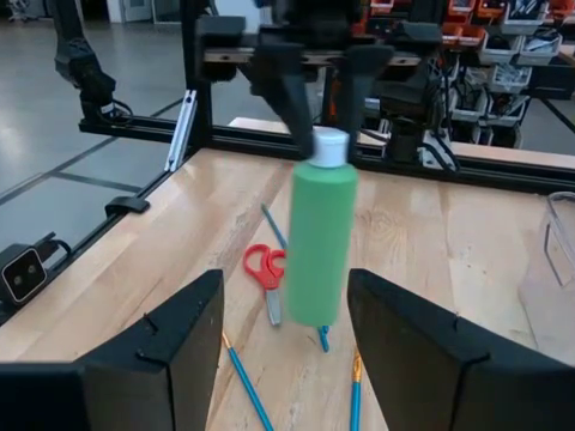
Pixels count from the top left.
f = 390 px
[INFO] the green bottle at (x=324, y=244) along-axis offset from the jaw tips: 16.9cm
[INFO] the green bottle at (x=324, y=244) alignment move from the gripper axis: 4.7cm to the right, 6.6cm down
